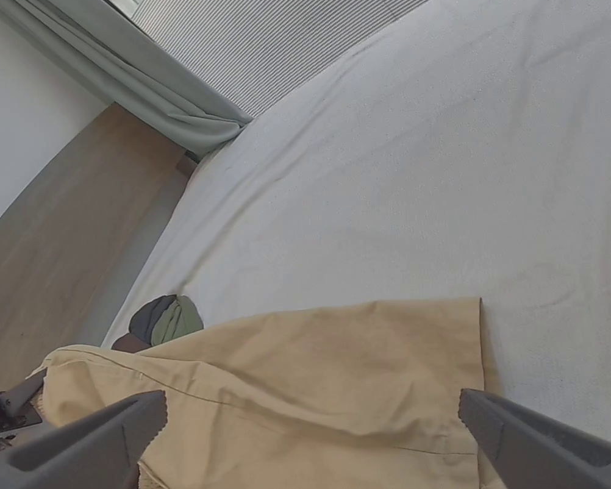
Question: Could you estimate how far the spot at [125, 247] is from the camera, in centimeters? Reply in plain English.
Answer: The depth of the spot at [125, 247] is 106.0 centimeters.

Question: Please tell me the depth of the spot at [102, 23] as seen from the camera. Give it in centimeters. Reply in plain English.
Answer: In camera coordinates, the spot at [102, 23] has a depth of 89.5 centimeters.

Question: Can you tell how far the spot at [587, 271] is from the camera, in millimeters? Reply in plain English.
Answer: The depth of the spot at [587, 271] is 169 millimeters.

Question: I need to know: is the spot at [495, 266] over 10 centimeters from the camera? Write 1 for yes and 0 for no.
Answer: 1

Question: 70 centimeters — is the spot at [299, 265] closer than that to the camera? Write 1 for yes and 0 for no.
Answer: 1

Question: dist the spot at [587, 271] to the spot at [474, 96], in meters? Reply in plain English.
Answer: The straight-line distance between the spot at [587, 271] and the spot at [474, 96] is 0.287 meters.

